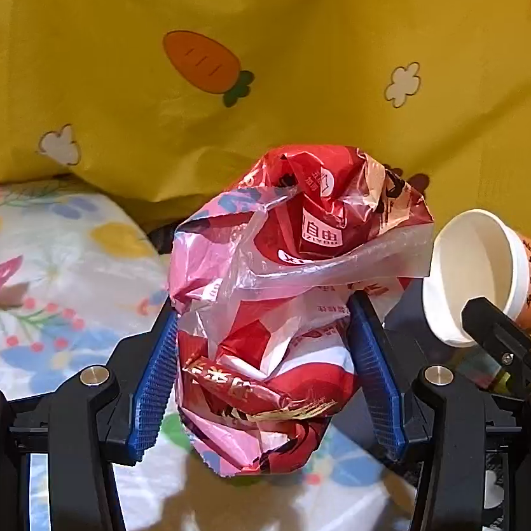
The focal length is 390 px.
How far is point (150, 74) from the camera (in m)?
0.520
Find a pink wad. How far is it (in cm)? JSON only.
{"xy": [266, 266], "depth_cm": 9.4}
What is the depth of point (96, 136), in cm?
47.1
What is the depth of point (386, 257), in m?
0.096
